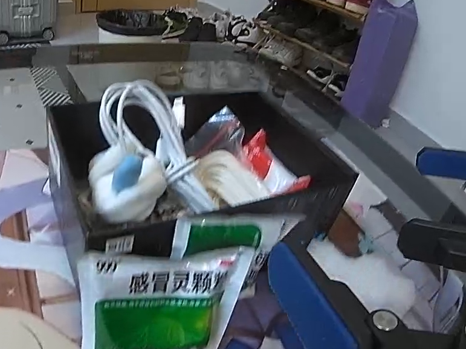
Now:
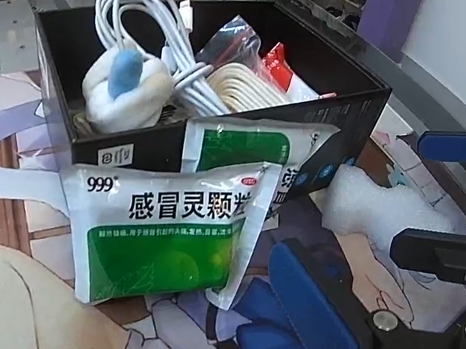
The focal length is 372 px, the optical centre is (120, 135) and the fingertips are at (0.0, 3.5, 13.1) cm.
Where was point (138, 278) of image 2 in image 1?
[135, 339]
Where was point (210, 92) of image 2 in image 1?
[197, 184]
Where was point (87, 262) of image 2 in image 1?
[93, 327]
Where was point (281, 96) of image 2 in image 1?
[259, 183]
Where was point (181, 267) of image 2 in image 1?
[170, 330]
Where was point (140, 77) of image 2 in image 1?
[139, 176]
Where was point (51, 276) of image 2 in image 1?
[60, 335]
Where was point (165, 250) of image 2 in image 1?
[157, 317]
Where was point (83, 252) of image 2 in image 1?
[91, 319]
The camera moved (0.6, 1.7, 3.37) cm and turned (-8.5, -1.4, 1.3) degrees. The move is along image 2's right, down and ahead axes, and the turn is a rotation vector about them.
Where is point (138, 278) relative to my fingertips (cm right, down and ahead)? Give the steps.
In image 1: (135, 339)
Lens distortion: too large to triangulate
Depth by eye ≈ 13.6 cm
Right of the camera ≈ 0.7 cm
Down from the camera ≈ 5.5 cm
From the fingertips = (right, down, depth) − fingertips = (0.7, 5.5, 13.6) − (0.0, 3.5, 13.1) = (0.7, 2.0, 0.5) cm
Between the fingers? no
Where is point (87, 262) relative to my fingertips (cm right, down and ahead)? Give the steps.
In image 1: (93, 327)
Lens distortion: noticeable, but triangulation still works here
Without the rotation = (93, 327) rotated by (8.5, 1.4, -1.3) degrees = (107, 262)
Shift in x = 107 − 87 = 20 px
Pixels from centre = 107 − 120 = -13 px
Depth = (focal length × move right − pixels from centre × move ahead) / shift = (372 × 0.6 − (-13) × 3.37) / 20 = (223.2 − (-43.81)) / 20 = 267.01 / 20 = 13.4 cm
Right of the camera ≈ -1.2 cm
Down from the camera ≈ 4.8 cm
From the fingertips = (right, down, depth) − fingertips = (-1.2, 4.8, 13.4) − (0.0, 3.5, 13.1) = (-1.2, 1.3, 0.3) cm
Between the fingers? maybe
